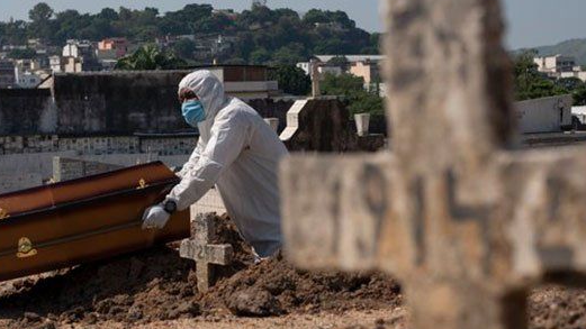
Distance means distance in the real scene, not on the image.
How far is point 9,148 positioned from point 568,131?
663 inches

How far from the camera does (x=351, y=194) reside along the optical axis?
351 centimetres

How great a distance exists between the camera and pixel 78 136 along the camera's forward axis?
95.8 feet

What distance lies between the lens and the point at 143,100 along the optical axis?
98.0ft

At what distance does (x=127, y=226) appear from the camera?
9071mm

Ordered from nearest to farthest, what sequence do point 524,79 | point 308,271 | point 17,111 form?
1. point 308,271
2. point 17,111
3. point 524,79

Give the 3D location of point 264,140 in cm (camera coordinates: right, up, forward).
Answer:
(-20, 17, 935)

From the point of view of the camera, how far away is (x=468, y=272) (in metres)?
3.28

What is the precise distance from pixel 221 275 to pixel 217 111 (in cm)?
137

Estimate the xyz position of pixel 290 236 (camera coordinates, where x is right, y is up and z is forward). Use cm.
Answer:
(-1, -20, 369)

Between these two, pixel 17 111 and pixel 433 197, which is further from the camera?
pixel 17 111

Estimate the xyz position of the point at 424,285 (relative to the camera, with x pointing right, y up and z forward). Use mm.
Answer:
(341, -315, 3364)

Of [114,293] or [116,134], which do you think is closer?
[114,293]

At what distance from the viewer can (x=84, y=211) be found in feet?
29.3

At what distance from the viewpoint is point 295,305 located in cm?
808

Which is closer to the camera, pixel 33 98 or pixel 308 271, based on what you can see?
pixel 308 271

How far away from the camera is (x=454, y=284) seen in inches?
130

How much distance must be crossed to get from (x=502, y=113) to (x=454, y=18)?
267 millimetres

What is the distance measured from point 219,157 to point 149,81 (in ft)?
70.0

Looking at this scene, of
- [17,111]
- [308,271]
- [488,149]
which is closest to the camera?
[488,149]

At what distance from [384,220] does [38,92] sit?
26.4 m

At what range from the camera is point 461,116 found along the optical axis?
3.25 m

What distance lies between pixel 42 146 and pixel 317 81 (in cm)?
1024
